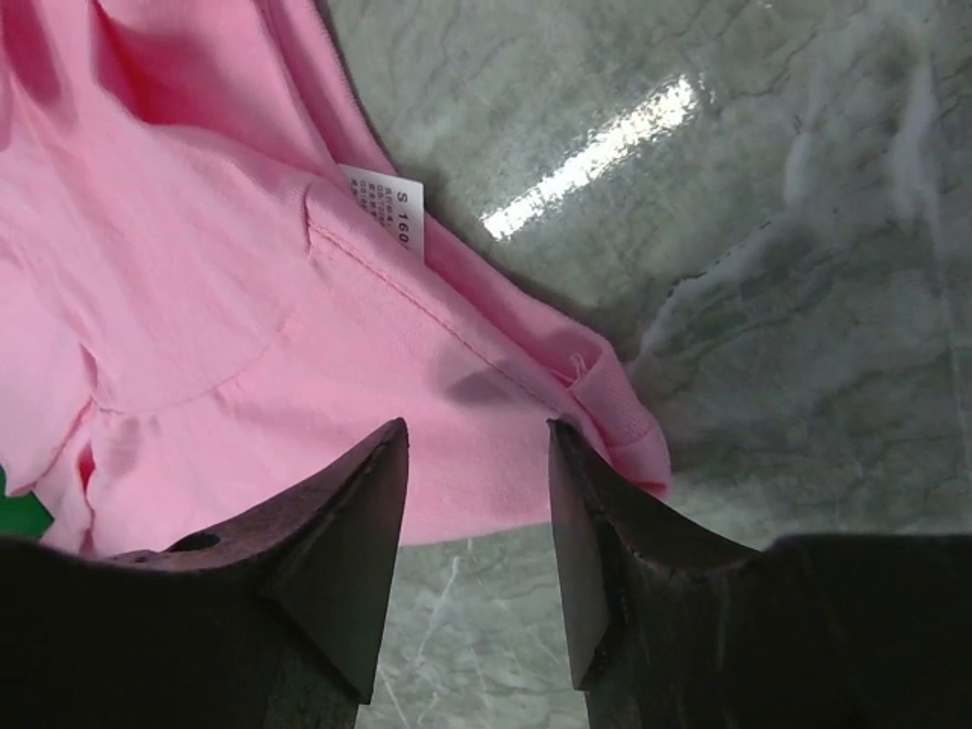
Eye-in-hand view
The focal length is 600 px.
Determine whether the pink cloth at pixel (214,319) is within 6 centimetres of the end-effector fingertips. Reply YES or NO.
NO
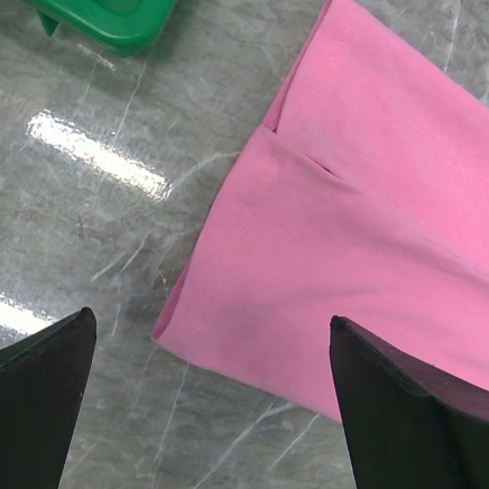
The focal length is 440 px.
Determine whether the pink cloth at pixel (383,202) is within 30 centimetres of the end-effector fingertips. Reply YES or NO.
YES
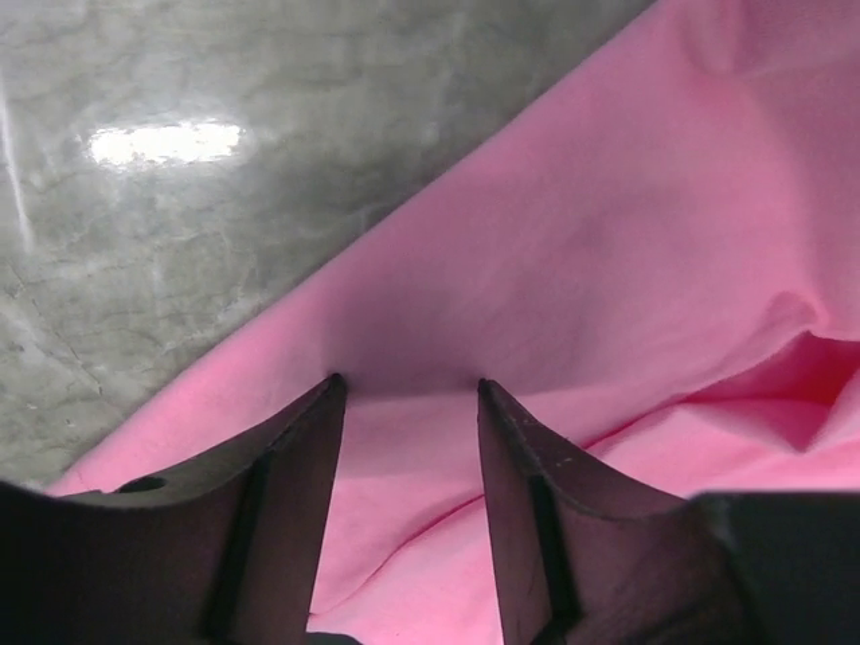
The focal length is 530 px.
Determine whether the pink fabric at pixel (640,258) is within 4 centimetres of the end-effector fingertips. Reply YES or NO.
NO
